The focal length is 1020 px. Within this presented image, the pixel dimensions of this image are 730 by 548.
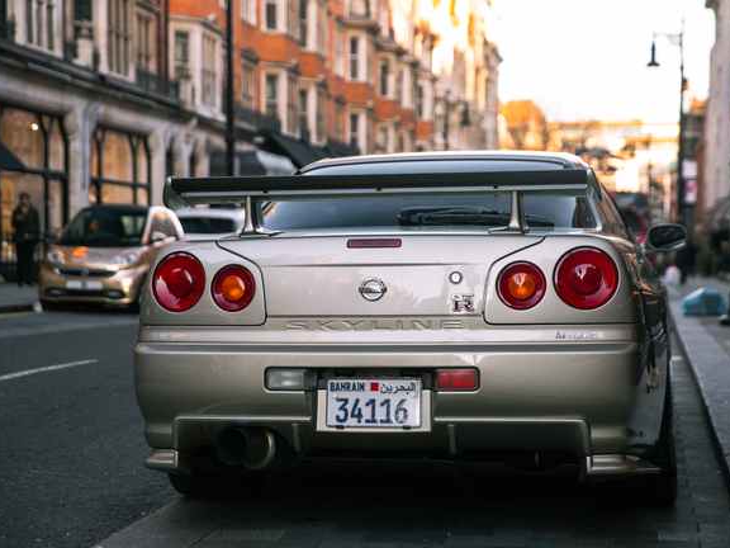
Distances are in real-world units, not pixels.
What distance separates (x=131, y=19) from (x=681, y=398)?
84.0ft

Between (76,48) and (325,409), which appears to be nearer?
(325,409)

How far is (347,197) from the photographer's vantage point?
3936 millimetres

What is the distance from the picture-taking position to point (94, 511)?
4514mm

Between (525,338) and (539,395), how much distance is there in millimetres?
211

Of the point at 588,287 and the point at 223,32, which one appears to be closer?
the point at 588,287

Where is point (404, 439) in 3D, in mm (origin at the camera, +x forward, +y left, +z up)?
(3685, -144, -595)

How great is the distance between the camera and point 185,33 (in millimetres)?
33748

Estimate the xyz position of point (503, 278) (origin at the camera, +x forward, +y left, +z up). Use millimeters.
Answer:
(3742, -507, -16)

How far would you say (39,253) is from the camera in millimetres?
24461

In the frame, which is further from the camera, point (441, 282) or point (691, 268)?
point (691, 268)

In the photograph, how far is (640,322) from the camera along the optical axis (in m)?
3.77

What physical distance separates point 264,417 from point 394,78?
52632 millimetres

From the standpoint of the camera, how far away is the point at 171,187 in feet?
13.5

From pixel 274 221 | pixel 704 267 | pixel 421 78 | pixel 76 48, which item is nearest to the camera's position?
pixel 274 221

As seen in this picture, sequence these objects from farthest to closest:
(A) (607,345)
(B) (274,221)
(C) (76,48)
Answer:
(C) (76,48) > (B) (274,221) > (A) (607,345)

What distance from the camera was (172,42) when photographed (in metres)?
33.3

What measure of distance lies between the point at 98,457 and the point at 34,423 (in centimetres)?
112

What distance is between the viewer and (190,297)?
3.96 metres

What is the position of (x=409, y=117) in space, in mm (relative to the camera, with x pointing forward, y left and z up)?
(58269, -2561, 8907)

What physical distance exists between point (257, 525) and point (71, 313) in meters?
12.5

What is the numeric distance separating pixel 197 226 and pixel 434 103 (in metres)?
49.4

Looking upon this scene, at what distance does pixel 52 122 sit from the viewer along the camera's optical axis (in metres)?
25.8
